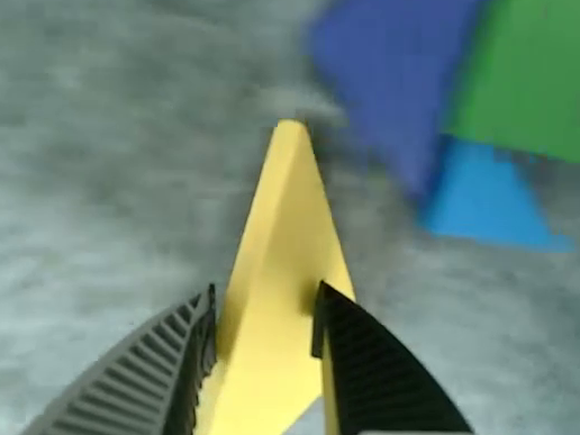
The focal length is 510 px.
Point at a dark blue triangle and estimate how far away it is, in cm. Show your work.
Location: (401, 72)
Edges: (313, 27), (455, 71)
Apparent span = sqrt((455 - 313)^2 + (71 - 27)^2) = 149 px
Physical span ≈ 3.3 cm
Depth = focal length * physical span / apparent span = 510 * 3.3 / 149 = 11.3 cm
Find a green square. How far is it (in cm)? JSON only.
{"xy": [547, 60], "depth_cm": 11.0}
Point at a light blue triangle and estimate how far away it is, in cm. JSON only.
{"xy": [486, 200], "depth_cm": 13.0}
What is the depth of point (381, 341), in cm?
10.5
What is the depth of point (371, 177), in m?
0.124
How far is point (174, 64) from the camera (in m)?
0.105
